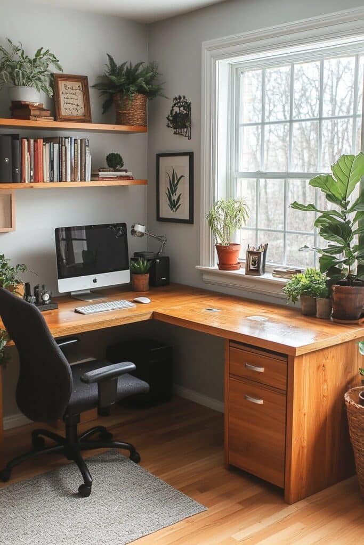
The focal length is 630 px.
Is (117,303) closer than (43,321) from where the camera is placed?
No

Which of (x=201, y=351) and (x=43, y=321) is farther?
(x=201, y=351)

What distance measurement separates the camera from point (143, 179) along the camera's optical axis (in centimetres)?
439

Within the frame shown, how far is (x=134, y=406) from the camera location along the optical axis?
13.4 ft

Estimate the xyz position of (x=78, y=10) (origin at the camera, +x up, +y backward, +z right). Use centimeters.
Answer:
(161, -387, -63)

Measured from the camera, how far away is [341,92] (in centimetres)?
334

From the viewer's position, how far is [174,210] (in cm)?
425

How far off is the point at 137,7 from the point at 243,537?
300 cm

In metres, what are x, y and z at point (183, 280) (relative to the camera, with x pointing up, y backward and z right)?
(-0.05, -4.28, 0.01)

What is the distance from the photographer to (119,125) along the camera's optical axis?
392 cm

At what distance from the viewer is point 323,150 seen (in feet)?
11.4

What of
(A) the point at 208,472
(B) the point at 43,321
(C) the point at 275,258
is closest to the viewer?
(B) the point at 43,321

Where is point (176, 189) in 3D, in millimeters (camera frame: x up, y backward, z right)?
(552, -4199, -36)

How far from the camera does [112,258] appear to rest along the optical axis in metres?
3.91

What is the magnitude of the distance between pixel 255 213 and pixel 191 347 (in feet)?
3.33

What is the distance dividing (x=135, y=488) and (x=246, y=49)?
2.46 meters

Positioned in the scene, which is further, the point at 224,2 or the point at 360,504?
the point at 224,2

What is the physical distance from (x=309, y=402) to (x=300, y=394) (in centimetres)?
9

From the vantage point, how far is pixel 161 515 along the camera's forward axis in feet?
9.16

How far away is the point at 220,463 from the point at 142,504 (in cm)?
57

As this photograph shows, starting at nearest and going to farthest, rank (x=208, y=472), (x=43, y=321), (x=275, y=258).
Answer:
(x=43, y=321) → (x=208, y=472) → (x=275, y=258)

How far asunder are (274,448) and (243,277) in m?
1.17

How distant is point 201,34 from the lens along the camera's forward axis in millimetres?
3887
